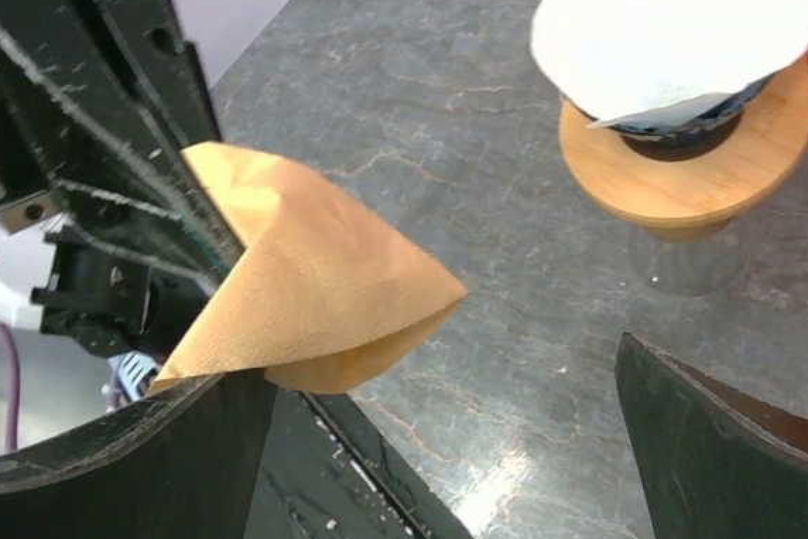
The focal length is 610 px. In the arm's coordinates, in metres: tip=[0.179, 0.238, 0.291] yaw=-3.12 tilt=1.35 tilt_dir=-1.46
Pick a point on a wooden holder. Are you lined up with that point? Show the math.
Wooden holder: at (678, 198)
Where the gripper would land if lowered vertically: (622, 481)
Error right in the image: about 0.062 m
Error up in the image: about 0.105 m
Image right, in the arm's axes = (cos(yaw), sin(yaw)) = (cos(-3.12), sin(-3.12)) = (-1.000, -0.022)
Image up, in the arm's axes = (-sin(yaw), cos(yaw)) = (0.022, -1.000)
Move = error right * image right + error up * image up = 0.062 * (-1.000, -0.022) + 0.105 * (0.022, -1.000) = (-0.060, -0.106) m
Goal = tip + move = (0.179, 0.238) + (-0.060, -0.106) = (0.119, 0.132) m
Length of the move = sqrt((-0.060)^2 + (-0.106)^2) = 0.122 m
Lined up (within 0.02 m)? 0.122 >= 0.02, so no
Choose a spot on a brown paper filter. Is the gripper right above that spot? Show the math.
Brown paper filter: at (334, 297)
Where the gripper would land if lowered vertically: (622, 481)
Error right in the image: about -0.017 m
Error up in the image: about 0.007 m
Image right, in the arm's axes = (cos(yaw), sin(yaw)) = (cos(-3.12), sin(-3.12)) = (-1.000, -0.022)
Image up, in the arm's axes = (-sin(yaw), cos(yaw)) = (0.022, -1.000)
Move = error right * image right + error up * image up = -0.017 * (-1.000, -0.022) + 0.007 * (0.022, -1.000) = (0.017, -0.007) m
Goal = tip + move = (0.179, 0.238) + (0.017, -0.007) = (0.196, 0.231) m
Length of the move = sqrt(0.017^2 + (-0.007)^2) = 0.018 m
Lined up (within 0.02 m)? 0.018 < 0.02, so yes
